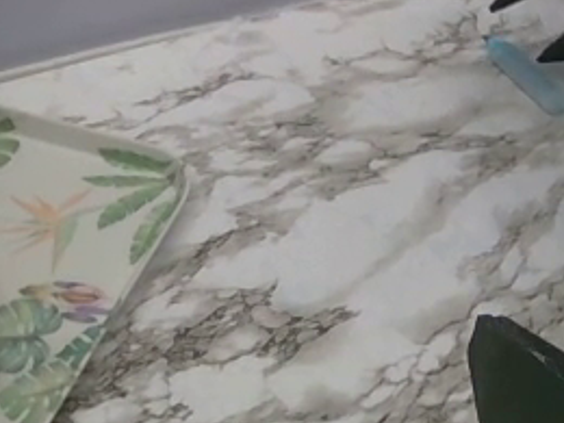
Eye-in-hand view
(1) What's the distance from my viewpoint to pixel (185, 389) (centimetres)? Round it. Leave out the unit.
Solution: 50
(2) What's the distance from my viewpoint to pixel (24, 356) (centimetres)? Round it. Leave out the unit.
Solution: 51
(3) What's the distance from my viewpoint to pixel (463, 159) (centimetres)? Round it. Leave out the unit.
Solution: 63
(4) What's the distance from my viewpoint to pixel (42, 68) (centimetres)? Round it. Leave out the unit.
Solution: 72
